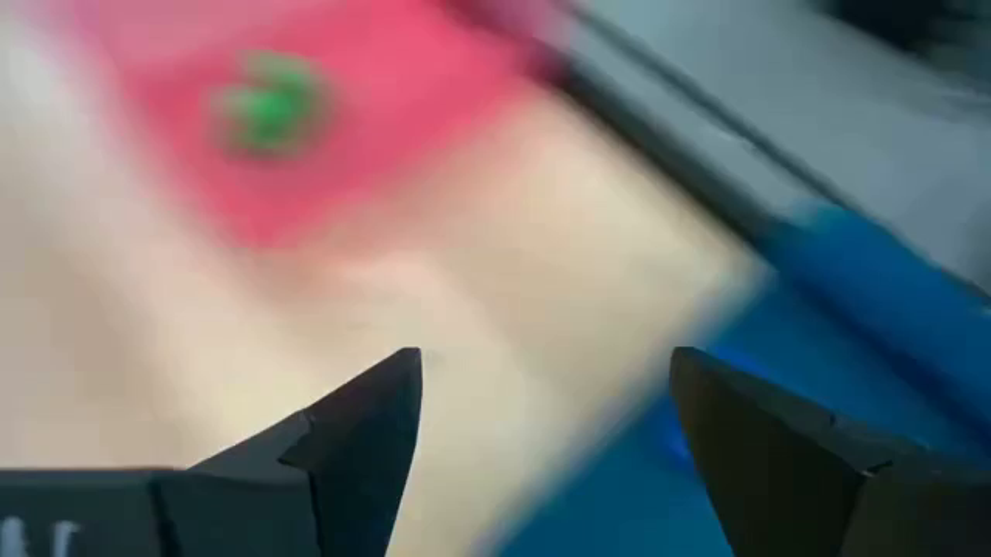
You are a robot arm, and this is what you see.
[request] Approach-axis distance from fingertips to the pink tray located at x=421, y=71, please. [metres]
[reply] ~0.28 metres
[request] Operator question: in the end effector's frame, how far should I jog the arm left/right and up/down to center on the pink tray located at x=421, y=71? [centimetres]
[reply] Left: 6 centimetres, up: 7 centimetres
